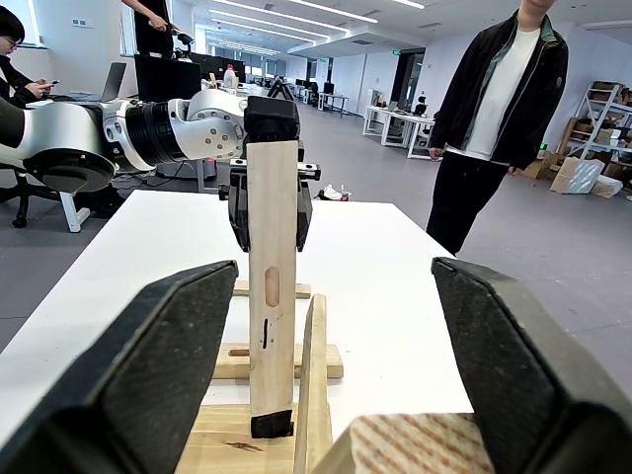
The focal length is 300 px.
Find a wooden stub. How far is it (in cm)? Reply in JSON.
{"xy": [273, 175], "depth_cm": 21.6}
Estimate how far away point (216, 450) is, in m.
0.24
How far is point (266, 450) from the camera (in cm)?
24.2
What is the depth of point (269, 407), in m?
0.25
